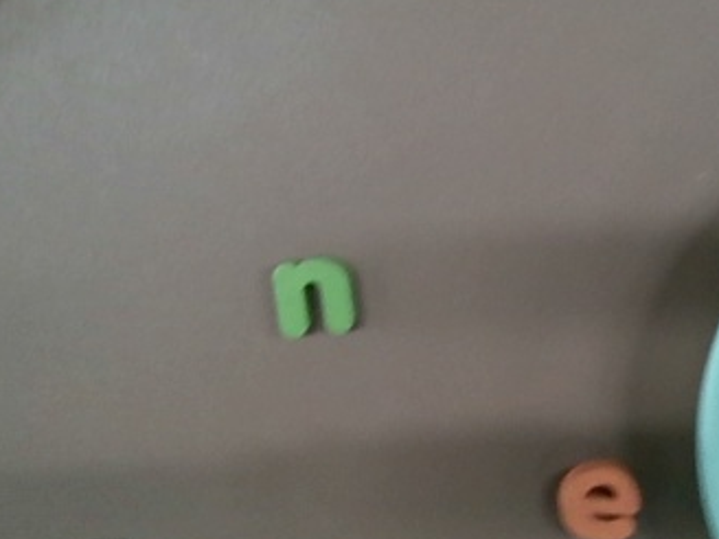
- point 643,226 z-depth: 25.8cm.
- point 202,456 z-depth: 28.9cm.
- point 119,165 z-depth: 27.7cm.
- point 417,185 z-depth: 26.6cm.
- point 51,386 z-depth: 29.2cm.
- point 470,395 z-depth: 27.4cm.
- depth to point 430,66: 26.0cm.
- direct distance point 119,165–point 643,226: 16.6cm.
